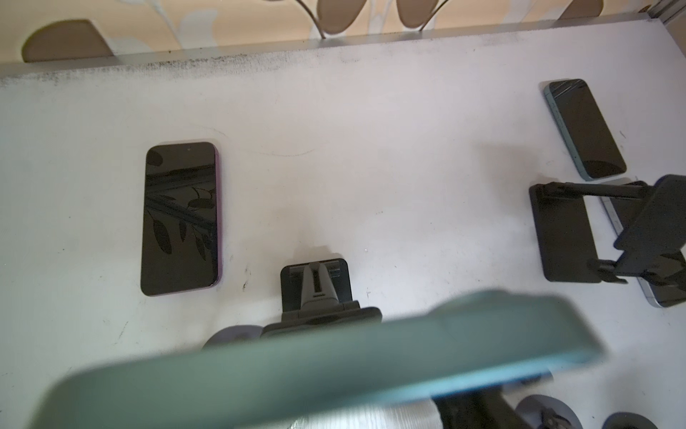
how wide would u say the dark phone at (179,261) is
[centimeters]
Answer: I'd estimate 7.2 centimeters.
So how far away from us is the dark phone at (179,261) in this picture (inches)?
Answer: About 9.2 inches.
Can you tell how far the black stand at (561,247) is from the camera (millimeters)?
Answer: Depth: 288 millimeters.
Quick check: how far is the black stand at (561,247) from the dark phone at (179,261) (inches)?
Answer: I'd say 16.8 inches.
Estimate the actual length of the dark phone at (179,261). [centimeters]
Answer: 14.6 centimeters.
